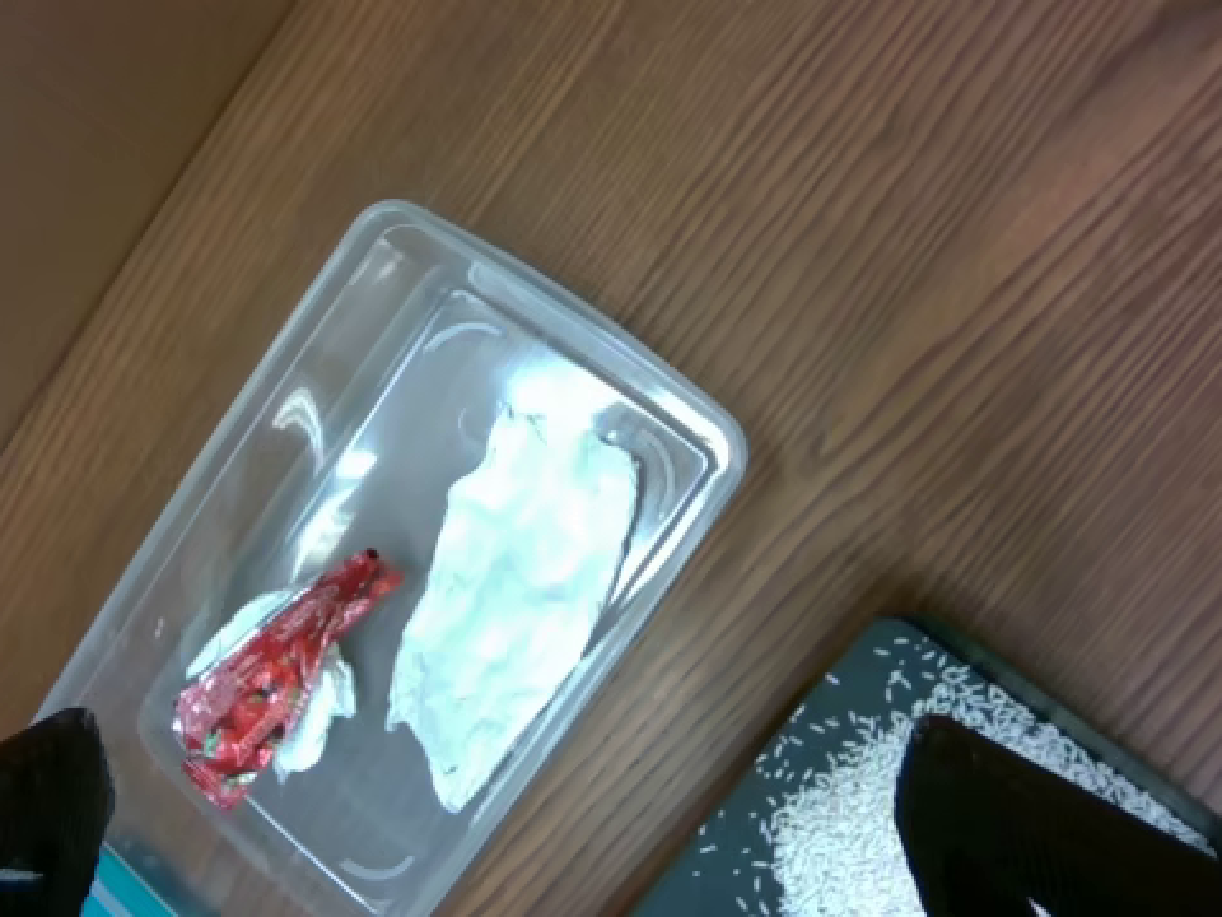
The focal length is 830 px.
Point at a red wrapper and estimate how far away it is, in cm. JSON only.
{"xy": [238, 709], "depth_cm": 40.1}
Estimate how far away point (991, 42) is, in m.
0.372
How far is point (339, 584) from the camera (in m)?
0.400
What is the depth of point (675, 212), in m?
0.407
